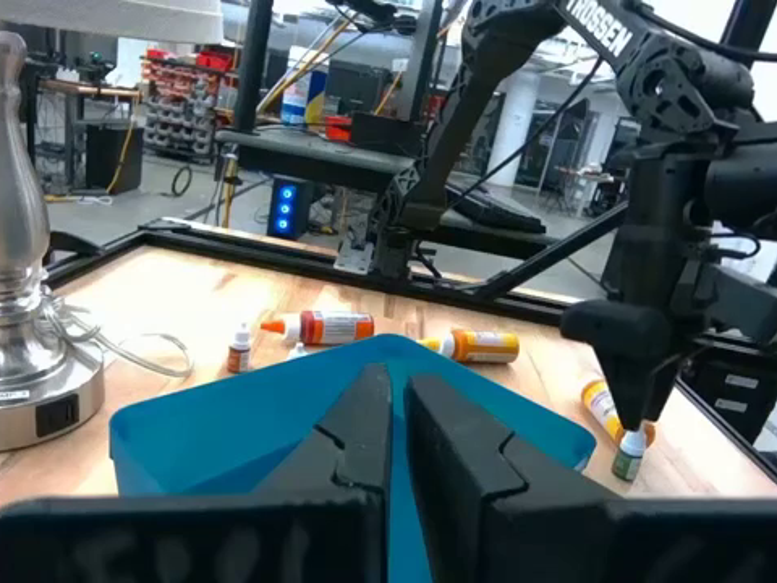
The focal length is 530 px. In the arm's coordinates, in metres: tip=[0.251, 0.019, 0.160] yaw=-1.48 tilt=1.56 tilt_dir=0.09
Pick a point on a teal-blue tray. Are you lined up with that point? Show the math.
Teal-blue tray: pixel (201, 439)
Going straight down, the gripper lands: below the image
Gap right in the image ≈ -0.081 m
Gap up in the image ≈ 0.184 m
Image right, in the arm's axes = (cos(yaw), sin(yaw)) = (cos(-1.48), sin(-1.48)) = (0.091, -0.996)
Image up, in the arm's axes = (-sin(yaw), cos(yaw)) = (0.996, 0.091)
Move = gap right × image right + gap up × image up = -0.081 × (0.091, -0.996) + 0.184 × (0.996, 0.091) = (0.176, 0.097) m
Goal = tip + move = (0.251, 0.019) + (0.176, 0.097) = (0.427, 0.116) m
Distance to move = √(0.176² + 0.097²) = 0.201 m
Lined up (within 0.02 m)? 0.201 ≥ 0.02, so no
